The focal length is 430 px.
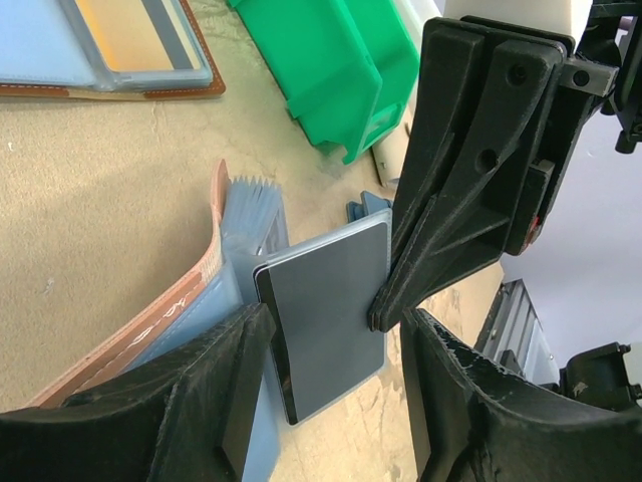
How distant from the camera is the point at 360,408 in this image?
0.985ft

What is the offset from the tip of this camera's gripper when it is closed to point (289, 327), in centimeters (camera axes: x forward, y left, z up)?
(1.2, 1.6, -0.6)

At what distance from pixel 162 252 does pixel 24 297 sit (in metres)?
0.062

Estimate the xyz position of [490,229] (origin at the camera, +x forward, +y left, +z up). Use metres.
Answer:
(0.206, -0.083, 0.006)

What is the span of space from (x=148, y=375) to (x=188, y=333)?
33 millimetres

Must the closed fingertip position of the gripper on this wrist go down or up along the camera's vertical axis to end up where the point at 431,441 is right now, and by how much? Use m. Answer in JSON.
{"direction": "down", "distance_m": 0.019}

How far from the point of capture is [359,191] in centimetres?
39.2

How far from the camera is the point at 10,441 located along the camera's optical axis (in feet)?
0.143

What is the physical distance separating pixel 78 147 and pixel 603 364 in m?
0.460

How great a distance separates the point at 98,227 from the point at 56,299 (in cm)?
3.7

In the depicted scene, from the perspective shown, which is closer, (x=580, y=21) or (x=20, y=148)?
(x=580, y=21)

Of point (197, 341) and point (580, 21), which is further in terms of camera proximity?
point (580, 21)

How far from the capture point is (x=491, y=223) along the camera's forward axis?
0.639 ft

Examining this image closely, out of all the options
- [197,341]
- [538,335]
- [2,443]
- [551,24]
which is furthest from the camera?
[538,335]

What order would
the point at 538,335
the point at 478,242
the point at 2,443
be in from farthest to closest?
the point at 538,335
the point at 478,242
the point at 2,443

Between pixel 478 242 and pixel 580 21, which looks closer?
pixel 580 21

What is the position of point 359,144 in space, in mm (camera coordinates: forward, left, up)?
(328, -30, 74)

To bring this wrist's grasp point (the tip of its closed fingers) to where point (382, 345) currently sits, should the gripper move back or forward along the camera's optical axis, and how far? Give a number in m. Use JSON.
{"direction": "forward", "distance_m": 0.051}

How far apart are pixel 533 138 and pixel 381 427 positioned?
0.231 metres

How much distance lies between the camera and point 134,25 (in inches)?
9.04

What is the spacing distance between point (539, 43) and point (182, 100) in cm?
19.6

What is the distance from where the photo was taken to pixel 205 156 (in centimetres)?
26.2

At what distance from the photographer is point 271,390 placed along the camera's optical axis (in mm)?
173

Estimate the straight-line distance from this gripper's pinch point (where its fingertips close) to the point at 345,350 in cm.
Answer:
4.3

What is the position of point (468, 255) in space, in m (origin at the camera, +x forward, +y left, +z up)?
(0.206, -0.073, -0.007)

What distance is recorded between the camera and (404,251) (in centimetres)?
17.8

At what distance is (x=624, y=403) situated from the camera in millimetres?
361
